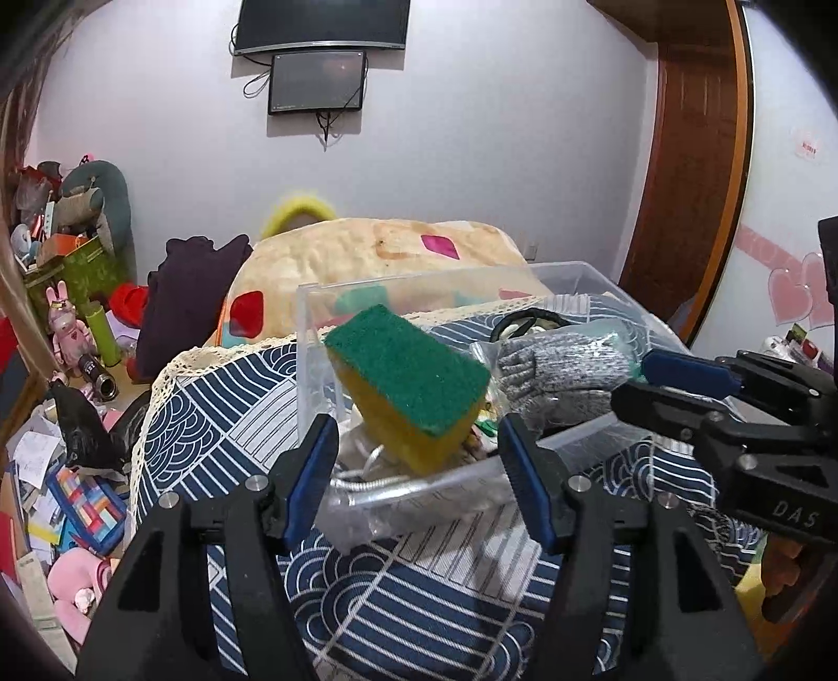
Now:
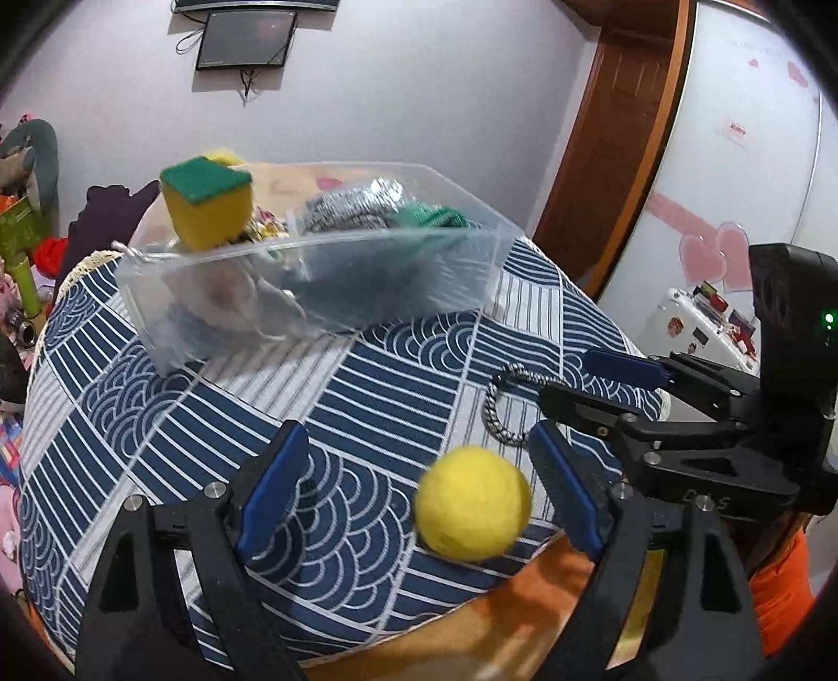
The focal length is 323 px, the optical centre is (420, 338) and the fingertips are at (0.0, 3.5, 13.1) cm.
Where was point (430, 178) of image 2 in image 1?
[590, 275]
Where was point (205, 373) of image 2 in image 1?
[401, 551]
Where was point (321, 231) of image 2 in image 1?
[537, 398]
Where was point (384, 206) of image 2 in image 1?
[616, 378]
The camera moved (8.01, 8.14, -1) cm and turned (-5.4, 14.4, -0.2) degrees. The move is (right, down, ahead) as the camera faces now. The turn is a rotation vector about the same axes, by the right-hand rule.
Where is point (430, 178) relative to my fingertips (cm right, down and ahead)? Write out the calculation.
Match in image 1: (590, 275)
Lens distortion: too large to triangulate
Estimated depth ≈ 29.9 cm
Right of the camera ≈ 1.1 cm
Down from the camera ≈ -16.3 cm
From the fingertips = (right, down, depth) - fingertips = (1.1, -16.3, 29.9) - (0.0, 3.5, 13.1) = (1.1, -19.8, 16.8) cm
Is that point where the fingertips would close? no
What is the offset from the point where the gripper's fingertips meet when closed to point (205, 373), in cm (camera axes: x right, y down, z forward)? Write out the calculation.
Match in image 1: (401, 551)
Lens distortion: too large to triangulate
Estimated depth ≈ 16.1 cm
Right of the camera ≈ -12.9 cm
Down from the camera ≈ 2.1 cm
From the fingertips = (right, down, depth) - fingertips = (-12.9, 2.1, 16.1) - (0.0, 3.5, 13.1) = (-12.9, -1.4, 3.0) cm
Is that point where the fingertips would close? no
